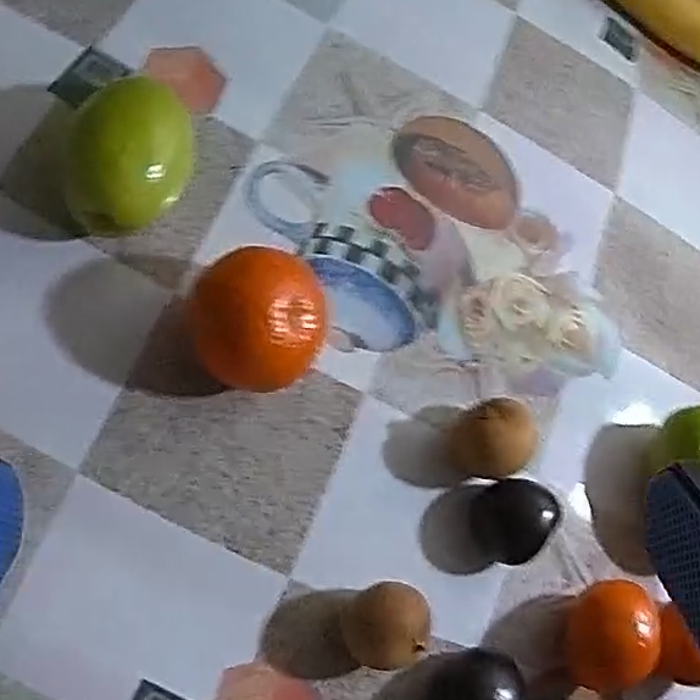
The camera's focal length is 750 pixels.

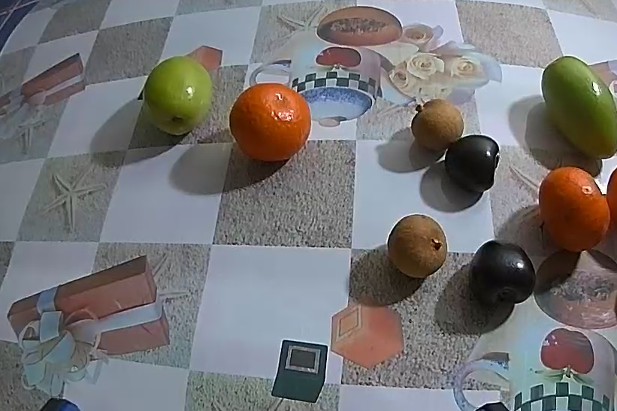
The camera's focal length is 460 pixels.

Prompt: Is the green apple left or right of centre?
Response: left

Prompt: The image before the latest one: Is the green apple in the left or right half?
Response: left

